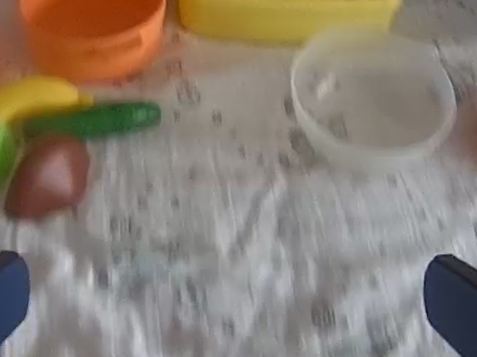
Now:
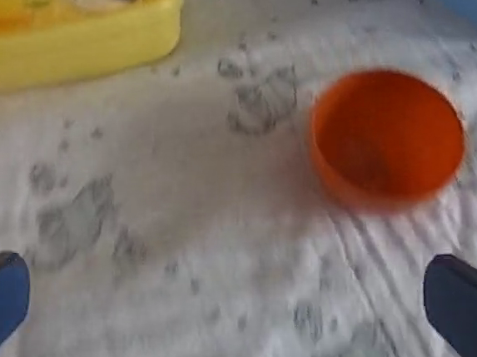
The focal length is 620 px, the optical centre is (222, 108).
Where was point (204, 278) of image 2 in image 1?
[415, 191]
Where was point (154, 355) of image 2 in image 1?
[380, 236]
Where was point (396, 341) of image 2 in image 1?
out of view
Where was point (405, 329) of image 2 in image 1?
out of view
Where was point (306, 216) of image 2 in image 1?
out of view
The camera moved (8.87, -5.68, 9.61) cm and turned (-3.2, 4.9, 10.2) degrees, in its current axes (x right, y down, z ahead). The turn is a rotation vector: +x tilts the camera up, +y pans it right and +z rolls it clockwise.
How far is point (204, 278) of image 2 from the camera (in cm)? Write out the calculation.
Match in image 1: (415, 191)
Lens distortion: too large to triangulate
Depth ≈ 23.8 cm
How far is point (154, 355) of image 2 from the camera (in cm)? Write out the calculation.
Match in image 1: (380, 236)
Lens distortion: too large to triangulate
Depth ≈ 21.7 cm
